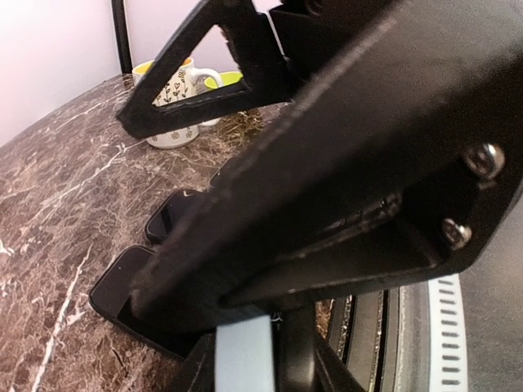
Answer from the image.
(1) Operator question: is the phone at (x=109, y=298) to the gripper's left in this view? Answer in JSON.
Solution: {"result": true}
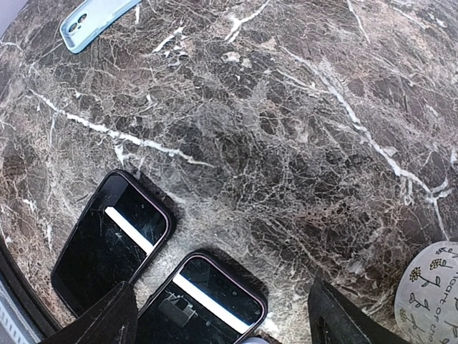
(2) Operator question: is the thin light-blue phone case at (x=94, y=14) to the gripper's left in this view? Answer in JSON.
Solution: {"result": true}
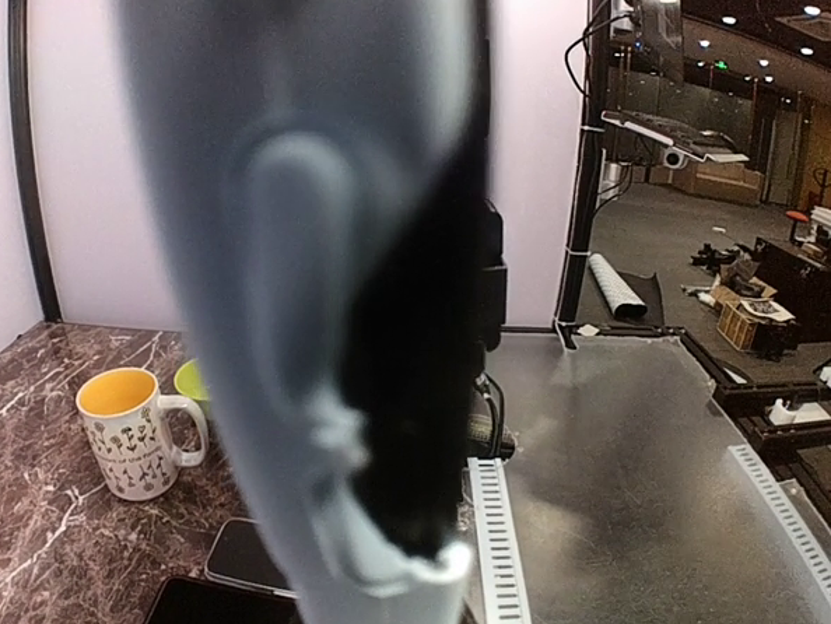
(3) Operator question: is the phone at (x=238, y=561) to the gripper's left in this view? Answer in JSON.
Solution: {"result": true}
